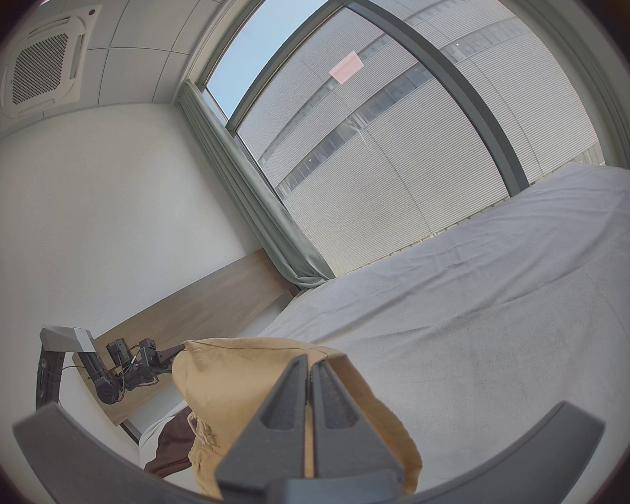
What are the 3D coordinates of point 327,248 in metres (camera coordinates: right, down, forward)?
(0.096, -0.029, 1.378)

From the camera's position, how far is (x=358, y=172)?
110.6 cm

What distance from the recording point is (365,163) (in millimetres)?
1070

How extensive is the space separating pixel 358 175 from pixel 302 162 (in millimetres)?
422

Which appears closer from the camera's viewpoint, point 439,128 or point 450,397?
point 450,397

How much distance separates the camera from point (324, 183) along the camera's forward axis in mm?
1237

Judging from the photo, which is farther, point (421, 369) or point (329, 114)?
point (329, 114)

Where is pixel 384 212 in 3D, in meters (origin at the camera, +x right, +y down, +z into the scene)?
(0.438, -0.248, 1.109)

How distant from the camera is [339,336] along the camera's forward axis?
0.55 m

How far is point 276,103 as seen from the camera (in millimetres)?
1187

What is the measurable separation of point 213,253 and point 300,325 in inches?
32.46

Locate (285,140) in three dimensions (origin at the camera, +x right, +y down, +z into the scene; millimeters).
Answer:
(-220, -838, 1263)

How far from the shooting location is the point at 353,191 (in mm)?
1161

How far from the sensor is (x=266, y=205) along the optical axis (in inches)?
51.64

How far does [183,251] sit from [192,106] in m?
1.50

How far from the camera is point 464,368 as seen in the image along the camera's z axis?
213 mm

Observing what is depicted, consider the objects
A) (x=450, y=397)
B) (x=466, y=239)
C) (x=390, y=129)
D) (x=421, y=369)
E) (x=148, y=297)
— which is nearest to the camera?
(x=450, y=397)

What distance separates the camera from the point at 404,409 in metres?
0.22

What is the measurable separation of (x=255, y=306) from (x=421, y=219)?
3.903 feet

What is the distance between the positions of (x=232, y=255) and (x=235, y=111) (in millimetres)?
1297

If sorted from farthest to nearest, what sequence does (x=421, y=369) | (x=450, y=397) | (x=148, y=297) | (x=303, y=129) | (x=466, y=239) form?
(x=303, y=129) > (x=148, y=297) > (x=466, y=239) > (x=421, y=369) > (x=450, y=397)

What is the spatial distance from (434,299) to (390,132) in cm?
97.5

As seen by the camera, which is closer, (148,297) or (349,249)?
(148,297)
